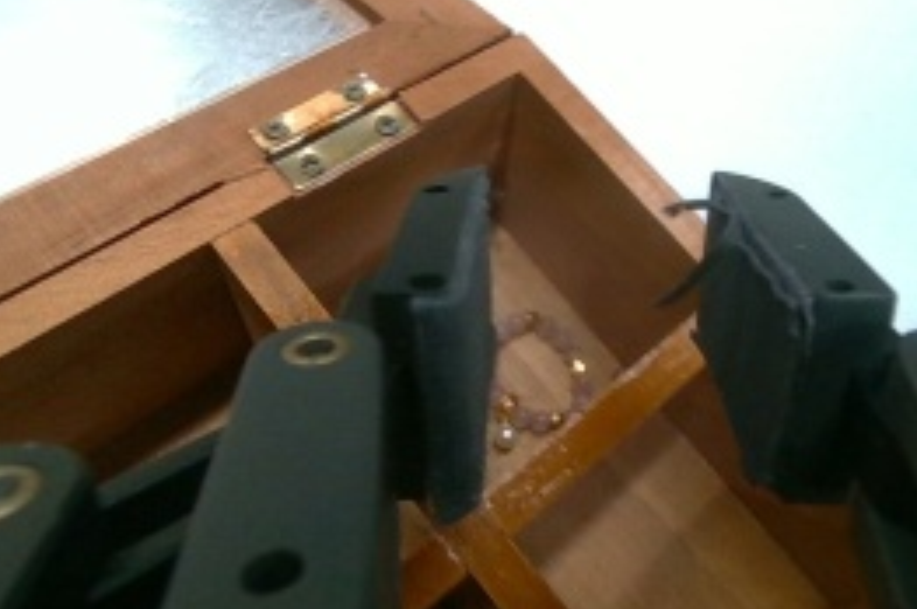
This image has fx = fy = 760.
est. distance the brass hinge located at (327,131) to the wooden box located at (635,596): 11 centimeters
